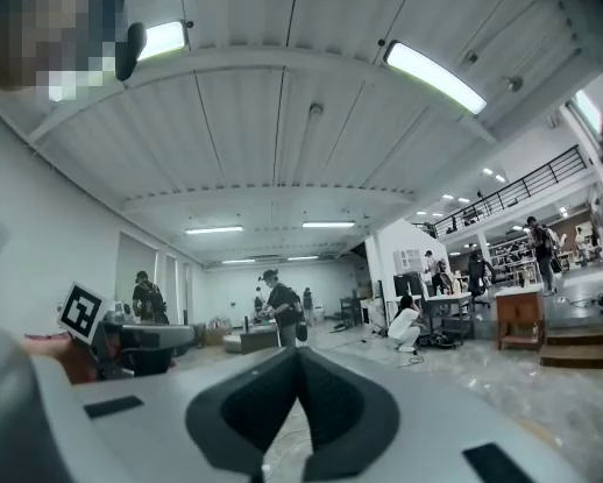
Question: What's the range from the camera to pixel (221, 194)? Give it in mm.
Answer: 2658 millimeters

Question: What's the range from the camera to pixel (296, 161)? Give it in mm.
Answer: 2328 millimeters

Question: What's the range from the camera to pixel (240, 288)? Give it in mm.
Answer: 5081 millimeters

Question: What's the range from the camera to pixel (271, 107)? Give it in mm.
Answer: 1529 millimeters

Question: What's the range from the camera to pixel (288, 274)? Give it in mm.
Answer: 5314 millimeters

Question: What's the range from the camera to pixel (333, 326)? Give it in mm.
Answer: 4828 millimeters

